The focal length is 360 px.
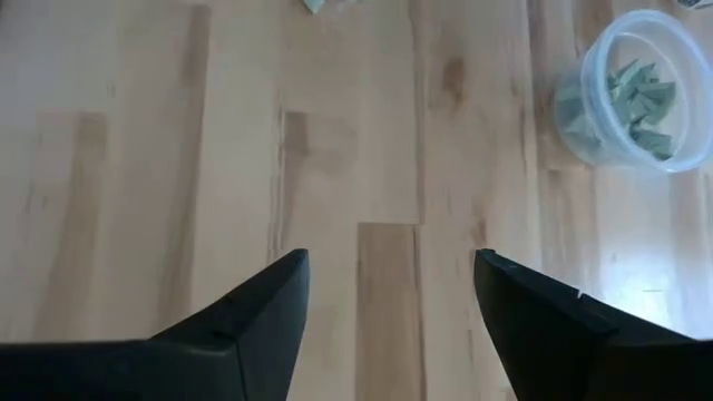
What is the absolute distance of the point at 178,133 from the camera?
0.19m

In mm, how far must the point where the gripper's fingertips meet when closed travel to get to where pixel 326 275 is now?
100

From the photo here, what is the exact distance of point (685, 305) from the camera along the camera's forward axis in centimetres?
28.0

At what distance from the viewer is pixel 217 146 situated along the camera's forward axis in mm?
193

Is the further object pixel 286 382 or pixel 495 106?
pixel 495 106

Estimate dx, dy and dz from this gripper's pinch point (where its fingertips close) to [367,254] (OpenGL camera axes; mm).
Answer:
(-7, -12, -101)

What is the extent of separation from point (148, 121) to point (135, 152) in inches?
0.67

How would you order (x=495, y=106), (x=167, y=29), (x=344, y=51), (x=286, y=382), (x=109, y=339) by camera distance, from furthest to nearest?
1. (x=495, y=106)
2. (x=344, y=51)
3. (x=167, y=29)
4. (x=109, y=339)
5. (x=286, y=382)

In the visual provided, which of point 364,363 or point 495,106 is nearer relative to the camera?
point 364,363

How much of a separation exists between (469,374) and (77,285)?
0.707ft

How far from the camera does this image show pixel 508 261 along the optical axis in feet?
0.31

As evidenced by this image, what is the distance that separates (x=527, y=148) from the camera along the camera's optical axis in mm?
254

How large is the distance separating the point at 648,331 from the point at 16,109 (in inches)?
9.62

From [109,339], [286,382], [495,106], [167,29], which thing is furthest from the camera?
[495,106]

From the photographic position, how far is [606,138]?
0.22 metres

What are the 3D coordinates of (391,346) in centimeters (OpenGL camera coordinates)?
(1.8, -8.3, -20.7)

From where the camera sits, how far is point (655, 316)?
26.9cm

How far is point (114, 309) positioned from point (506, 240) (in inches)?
8.89

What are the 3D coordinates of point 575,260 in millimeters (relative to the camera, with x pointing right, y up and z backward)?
(152, -41, -254)

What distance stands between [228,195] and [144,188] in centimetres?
4.0

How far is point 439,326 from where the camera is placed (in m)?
0.22

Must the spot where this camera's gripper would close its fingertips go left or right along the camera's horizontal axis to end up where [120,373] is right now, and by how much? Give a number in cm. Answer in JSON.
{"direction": "left", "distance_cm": 3.5}

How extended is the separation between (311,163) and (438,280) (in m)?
0.10

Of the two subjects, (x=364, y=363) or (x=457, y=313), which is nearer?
(x=364, y=363)

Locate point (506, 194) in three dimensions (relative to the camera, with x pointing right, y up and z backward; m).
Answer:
(0.098, 0.005, -0.244)

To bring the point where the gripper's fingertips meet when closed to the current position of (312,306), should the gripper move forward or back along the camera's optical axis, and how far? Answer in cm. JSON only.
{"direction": "forward", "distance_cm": 8.8}

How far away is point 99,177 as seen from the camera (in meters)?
0.17
